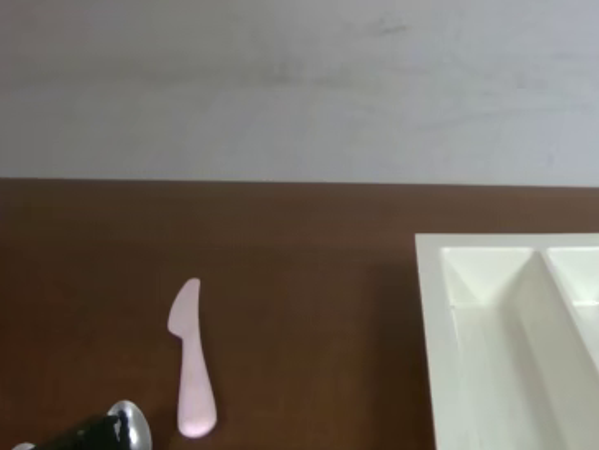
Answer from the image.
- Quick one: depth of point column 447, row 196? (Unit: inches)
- Depth: 22.6 inches.
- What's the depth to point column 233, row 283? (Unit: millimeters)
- It's 456 millimeters away.
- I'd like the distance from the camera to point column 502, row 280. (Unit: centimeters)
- 38.5 centimeters.
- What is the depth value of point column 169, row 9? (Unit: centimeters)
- It's 58.5 centimeters away.
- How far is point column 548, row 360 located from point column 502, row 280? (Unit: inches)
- The distance is about 2.9 inches.
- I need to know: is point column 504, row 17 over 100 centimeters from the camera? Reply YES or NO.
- NO
